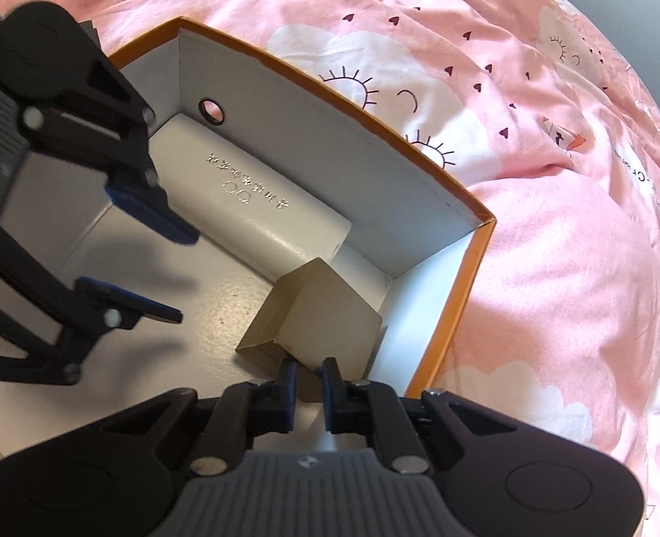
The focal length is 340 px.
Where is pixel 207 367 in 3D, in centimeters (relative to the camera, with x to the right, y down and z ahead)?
(-7.8, 6.3, 20.5)

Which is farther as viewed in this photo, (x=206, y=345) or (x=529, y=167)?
(x=529, y=167)

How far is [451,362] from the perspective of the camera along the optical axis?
0.211m

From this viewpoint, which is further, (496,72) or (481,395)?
(496,72)

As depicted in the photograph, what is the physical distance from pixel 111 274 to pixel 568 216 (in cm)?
35.5

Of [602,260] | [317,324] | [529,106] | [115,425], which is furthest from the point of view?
[529,106]

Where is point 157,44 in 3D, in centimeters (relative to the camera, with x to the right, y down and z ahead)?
(-9.5, -12.8, 14.7)

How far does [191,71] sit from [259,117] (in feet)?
0.188

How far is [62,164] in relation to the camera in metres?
0.142

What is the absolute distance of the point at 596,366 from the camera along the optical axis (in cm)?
19.2

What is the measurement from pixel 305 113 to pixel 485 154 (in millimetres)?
187

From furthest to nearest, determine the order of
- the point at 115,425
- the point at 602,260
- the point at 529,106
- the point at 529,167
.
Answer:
the point at 529,106, the point at 529,167, the point at 602,260, the point at 115,425

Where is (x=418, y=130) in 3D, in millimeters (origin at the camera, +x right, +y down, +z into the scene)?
(81, -124, 287)

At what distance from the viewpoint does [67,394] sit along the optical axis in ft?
0.557

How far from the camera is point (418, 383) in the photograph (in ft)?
0.446

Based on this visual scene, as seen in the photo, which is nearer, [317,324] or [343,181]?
[317,324]

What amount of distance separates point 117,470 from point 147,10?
0.377 metres

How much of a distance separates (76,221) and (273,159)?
142mm

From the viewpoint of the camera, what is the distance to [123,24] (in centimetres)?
22.6

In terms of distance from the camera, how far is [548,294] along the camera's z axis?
0.703 feet

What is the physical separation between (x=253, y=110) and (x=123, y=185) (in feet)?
0.338

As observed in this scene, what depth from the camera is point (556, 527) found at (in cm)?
3.3

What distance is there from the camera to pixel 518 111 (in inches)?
12.50
